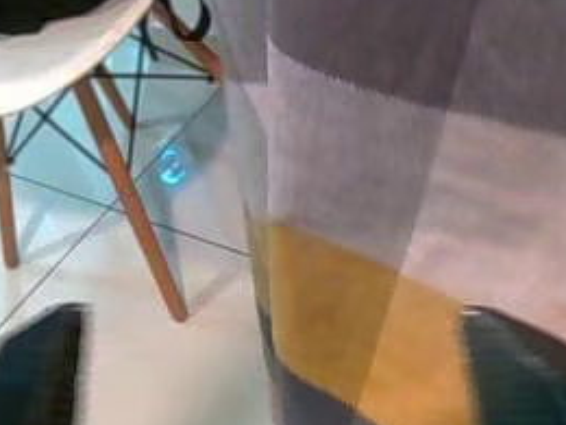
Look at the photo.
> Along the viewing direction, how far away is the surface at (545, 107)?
~11.1 centimetres.
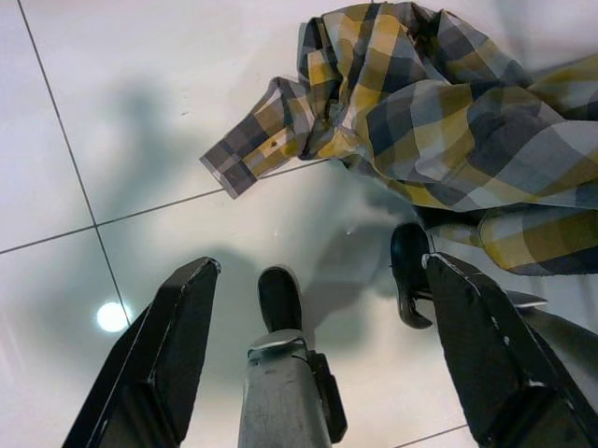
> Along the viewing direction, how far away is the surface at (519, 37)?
~66.1 centimetres.
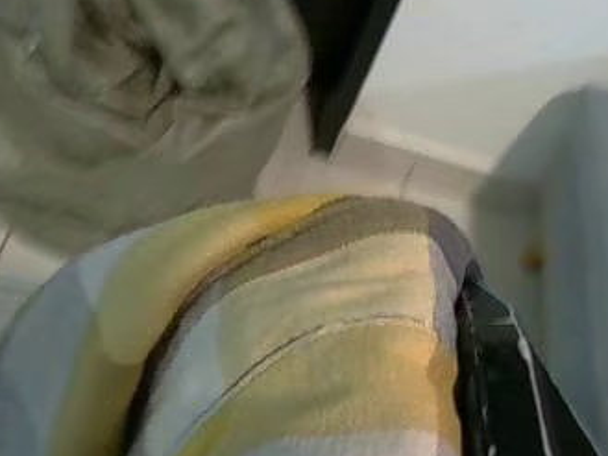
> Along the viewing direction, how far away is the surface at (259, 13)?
~85.1 centimetres.
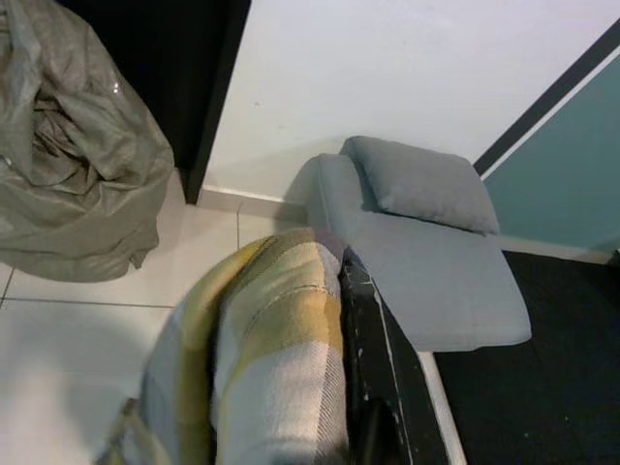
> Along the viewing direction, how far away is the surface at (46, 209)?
~77.6 centimetres.
